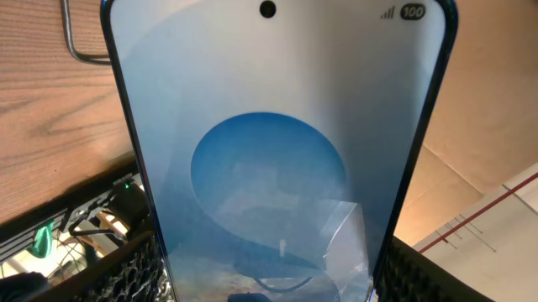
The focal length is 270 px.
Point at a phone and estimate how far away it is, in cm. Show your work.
Position in the image: (279, 89)
Endpoints: (134, 151), (418, 151)
Apparent size = 418 − 134 = 284 px
Actual size ≈ 7.9 cm
Distance = focal length × actual size / apparent size = 270 × 7.9 / 284 = 7.5 cm
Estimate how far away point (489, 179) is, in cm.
81.0
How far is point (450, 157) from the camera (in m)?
0.829
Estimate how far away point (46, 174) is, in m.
0.334
